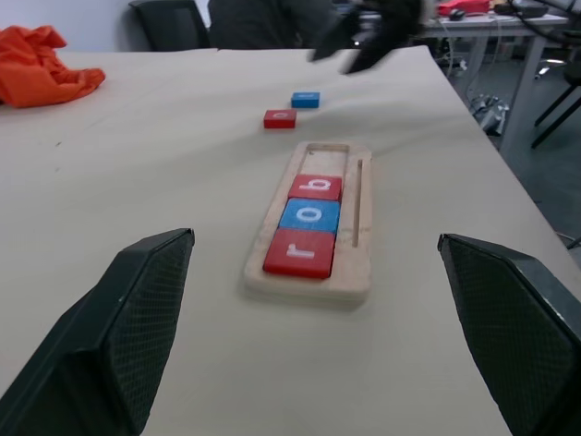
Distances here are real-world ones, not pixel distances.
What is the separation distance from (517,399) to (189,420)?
7.6 centimetres

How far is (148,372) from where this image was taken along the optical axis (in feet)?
0.23

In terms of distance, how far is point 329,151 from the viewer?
0.28 m

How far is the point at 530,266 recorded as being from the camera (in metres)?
0.07

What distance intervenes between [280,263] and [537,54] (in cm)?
138.8

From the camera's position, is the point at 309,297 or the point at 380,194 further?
the point at 380,194

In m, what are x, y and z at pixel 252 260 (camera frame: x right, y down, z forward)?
(-0.018, 0.020, 0.170)

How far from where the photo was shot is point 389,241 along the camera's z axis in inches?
7.45

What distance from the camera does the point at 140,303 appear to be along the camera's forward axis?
0.07 meters

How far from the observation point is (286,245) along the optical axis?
0.17 m

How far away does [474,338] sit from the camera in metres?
0.08

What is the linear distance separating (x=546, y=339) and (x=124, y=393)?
7.2 centimetres

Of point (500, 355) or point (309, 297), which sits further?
point (309, 297)

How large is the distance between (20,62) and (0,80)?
32mm

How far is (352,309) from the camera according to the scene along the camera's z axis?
152 mm

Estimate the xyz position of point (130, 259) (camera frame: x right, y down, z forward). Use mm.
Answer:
(-32, 8, 72)

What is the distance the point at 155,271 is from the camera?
73 millimetres

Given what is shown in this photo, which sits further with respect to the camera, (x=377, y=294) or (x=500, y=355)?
(x=377, y=294)

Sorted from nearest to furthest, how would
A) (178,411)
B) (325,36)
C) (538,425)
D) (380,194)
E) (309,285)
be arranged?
(538,425), (178,411), (309,285), (380,194), (325,36)

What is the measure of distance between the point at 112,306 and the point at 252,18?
1085 mm

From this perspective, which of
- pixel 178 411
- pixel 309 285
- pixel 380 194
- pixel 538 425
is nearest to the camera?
pixel 538 425

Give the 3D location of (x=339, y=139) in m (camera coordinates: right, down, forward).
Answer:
(0.041, -0.066, 0.307)

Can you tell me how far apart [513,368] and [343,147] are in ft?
0.75
